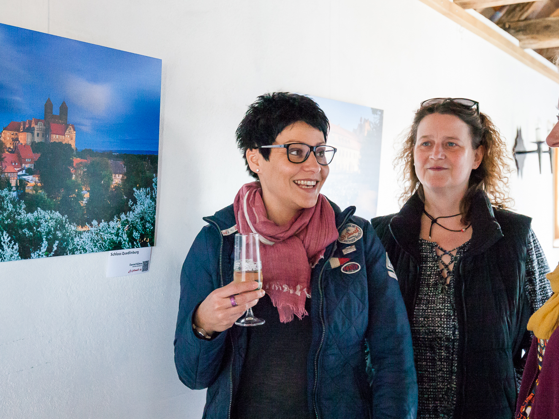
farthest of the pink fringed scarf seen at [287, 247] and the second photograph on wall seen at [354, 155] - the second photograph on wall
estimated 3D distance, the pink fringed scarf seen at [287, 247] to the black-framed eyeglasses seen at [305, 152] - 0.2 meters
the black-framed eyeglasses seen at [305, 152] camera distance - 1.3 meters
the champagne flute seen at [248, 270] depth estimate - 1.1 meters
